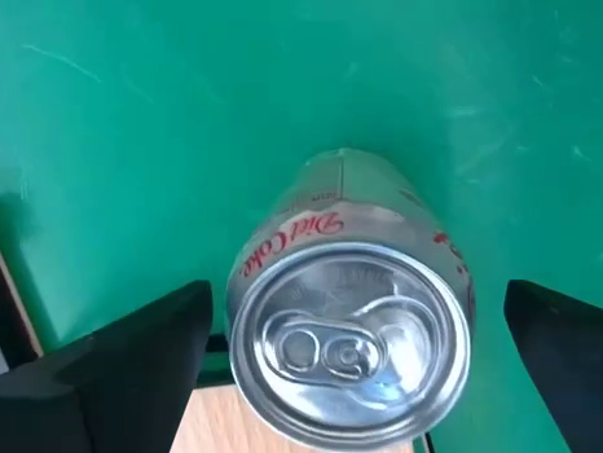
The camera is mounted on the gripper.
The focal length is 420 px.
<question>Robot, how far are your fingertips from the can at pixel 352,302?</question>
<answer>0.016 m.</answer>
